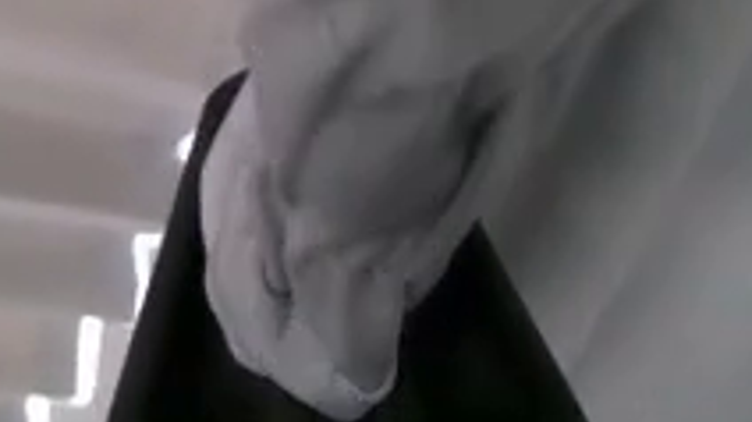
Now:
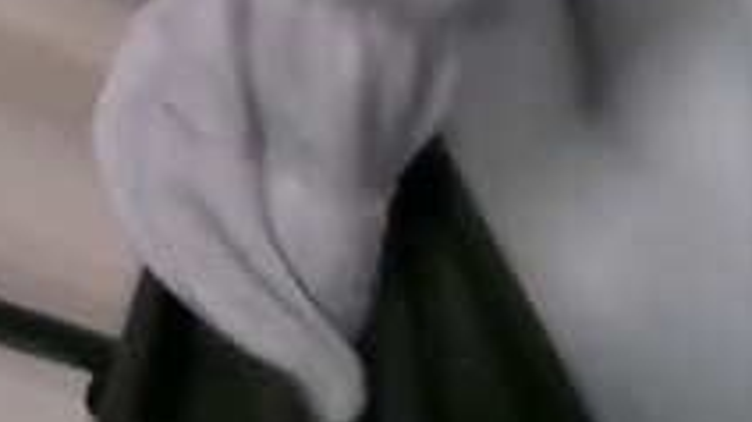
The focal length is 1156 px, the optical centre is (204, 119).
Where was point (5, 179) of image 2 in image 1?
out of view
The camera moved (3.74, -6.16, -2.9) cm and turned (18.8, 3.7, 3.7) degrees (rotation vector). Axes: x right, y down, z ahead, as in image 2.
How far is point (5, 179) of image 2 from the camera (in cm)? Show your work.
In image 1: out of view, so can't triangulate
Depth ≈ 125.9 cm
